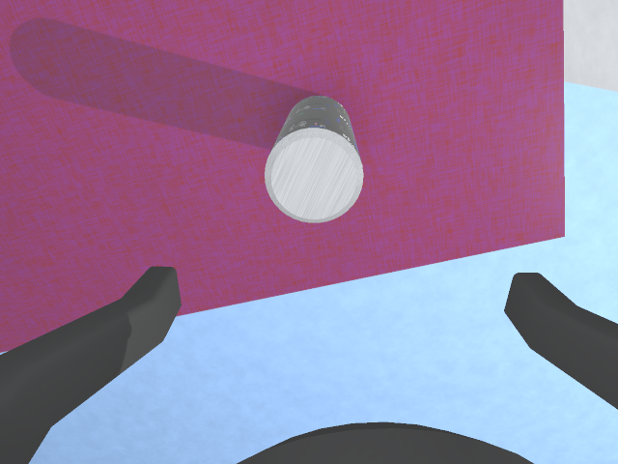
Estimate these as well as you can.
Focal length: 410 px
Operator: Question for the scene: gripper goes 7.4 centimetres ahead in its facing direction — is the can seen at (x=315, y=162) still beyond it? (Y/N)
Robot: Y
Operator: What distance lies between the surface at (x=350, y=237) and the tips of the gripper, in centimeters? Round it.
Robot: 26 centimetres
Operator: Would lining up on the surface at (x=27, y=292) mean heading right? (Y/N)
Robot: N
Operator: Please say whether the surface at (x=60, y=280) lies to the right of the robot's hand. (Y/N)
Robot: N
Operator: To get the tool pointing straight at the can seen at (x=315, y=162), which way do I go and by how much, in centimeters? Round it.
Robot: left 1 centimetre, up 1 centimetre
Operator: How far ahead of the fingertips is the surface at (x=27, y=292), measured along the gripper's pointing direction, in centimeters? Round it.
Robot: 24 centimetres
